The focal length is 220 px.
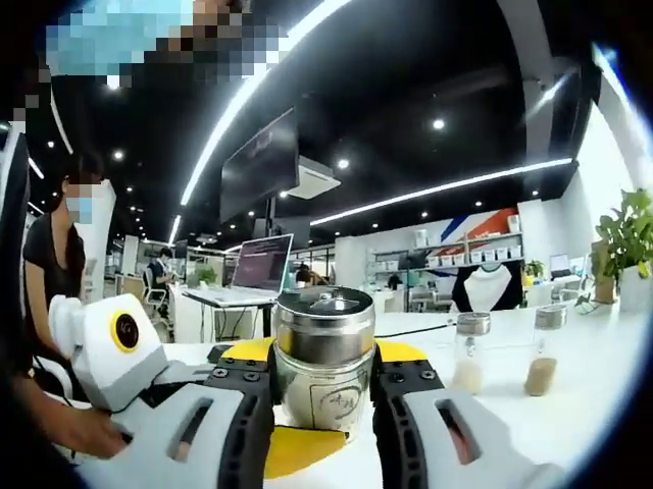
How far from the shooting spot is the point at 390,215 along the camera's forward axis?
5.665 meters

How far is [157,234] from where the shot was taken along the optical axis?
17.818 ft

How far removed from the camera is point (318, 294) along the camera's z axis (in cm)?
9.7

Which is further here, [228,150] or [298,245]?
[228,150]

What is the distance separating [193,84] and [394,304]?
4.831 meters

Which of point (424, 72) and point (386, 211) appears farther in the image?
point (386, 211)

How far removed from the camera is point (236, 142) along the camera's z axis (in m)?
2.923

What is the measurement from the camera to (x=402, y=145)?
118.04 inches

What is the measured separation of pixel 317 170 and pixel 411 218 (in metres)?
3.548

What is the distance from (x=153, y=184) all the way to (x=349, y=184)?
14.476ft

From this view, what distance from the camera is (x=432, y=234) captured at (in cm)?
524.0

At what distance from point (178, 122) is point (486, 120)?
14.456 feet

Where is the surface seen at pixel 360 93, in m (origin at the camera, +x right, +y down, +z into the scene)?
(0.439, -1.818, 2.107)

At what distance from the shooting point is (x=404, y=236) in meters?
5.689

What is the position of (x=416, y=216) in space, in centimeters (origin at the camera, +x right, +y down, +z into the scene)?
(253.0, -75.1, 548.6)

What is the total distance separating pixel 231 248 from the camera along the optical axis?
574.2 cm

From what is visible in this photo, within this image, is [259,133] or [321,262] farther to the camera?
[321,262]
